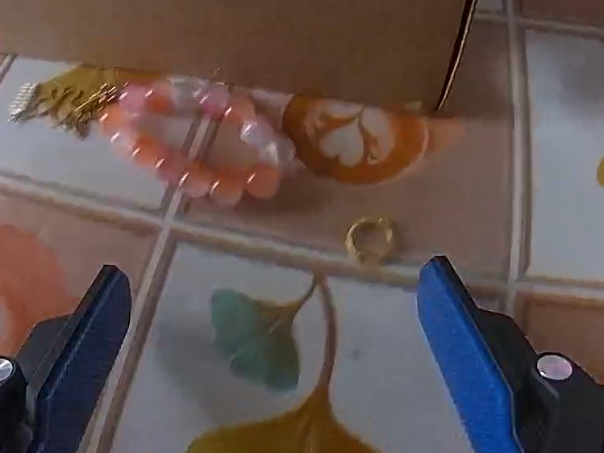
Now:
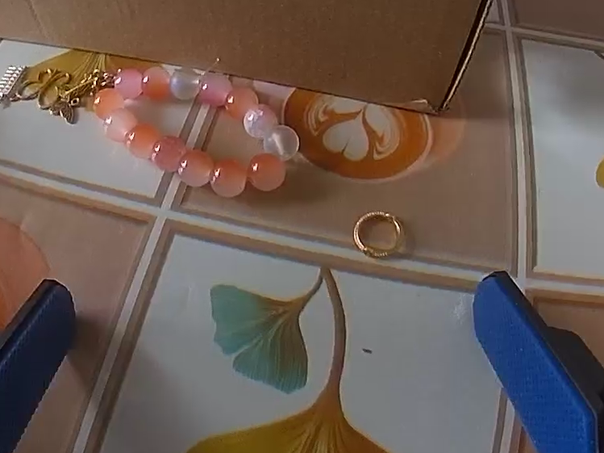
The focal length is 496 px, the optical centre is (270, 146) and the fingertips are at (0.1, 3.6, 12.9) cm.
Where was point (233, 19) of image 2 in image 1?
[225, 31]
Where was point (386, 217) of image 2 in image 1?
[379, 222]
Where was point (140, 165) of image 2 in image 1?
[145, 177]
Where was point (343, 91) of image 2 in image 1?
[340, 95]
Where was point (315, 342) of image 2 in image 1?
[307, 345]
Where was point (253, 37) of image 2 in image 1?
[247, 47]
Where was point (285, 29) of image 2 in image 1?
[275, 38]
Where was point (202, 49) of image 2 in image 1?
[201, 59]
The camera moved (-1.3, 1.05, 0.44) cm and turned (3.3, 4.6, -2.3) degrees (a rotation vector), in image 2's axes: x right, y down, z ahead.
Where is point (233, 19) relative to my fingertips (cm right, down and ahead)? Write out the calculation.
Match in image 1: (225, 31)
Lens distortion: small
Corrected for the turn = (225, 31) rotated by (-3.3, -4.6, 2.3) degrees = (189, 57)
Shift in x = 189 - 233 = -44 px
Pixels from centre = 189 - 270 = -81 px
Depth = (focal length * move right - pixels from centre * move ahead) / shift = (496 * (-1.3) - (-81) * 0.44) / (-44) = (-644.8 - (-35.64)) / (-44) = -609.16 / (-44) = 13.8 cm
Right of the camera = (x - centre x) * depth / focal length = (233 - 270) * 13.8 / 496 = -1.0 cm
Down from the camera = (y - centre y) * depth / focal length = (19 - 146) * 13.8 / 496 = -3.5 cm
From the fingertips = (right, down, depth) - fingertips = (-1.0, -3.5, 13.8) - (0.1, 3.6, 12.9) = (-1.1, -7.1, 0.9) cm
Is that point where the fingertips would close? no
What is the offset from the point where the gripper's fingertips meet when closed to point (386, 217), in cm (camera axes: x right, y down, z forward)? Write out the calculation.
Match in image 1: (379, 222)
Lens distortion: small
Corrected for the turn = (379, 222) rotated by (-3.3, -4.6, 2.3) degrees = (335, 254)
Shift in x = 335 - 386 = -51 px
Pixels from centre = 335 - 270 = 65 px
Depth = (focal length * move right - pixels from centre * move ahead) / shift = (496 * (-1.3) - 65 * 0.44) / (-51) = (-644.8 - 28.6) / (-51) = -673.4 / (-51) = 13.2 cm
Right of the camera = (x - centre x) * depth / focal length = (386 - 270) * 13.2 / 496 = 3.1 cm
Down from the camera = (y - centre y) * depth / focal length = (217 - 146) * 13.2 / 496 = 1.9 cm
From the fingertips = (right, down, depth) - fingertips = (3.1, 1.9, 13.2) - (0.1, 3.6, 12.9) = (3.0, -1.7, 0.3) cm
Is that point where the fingertips would close? maybe
